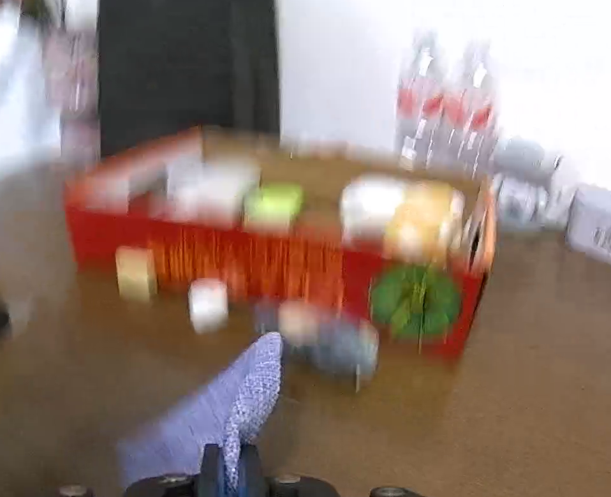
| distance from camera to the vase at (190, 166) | not found |
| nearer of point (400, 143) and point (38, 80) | point (400, 143) |
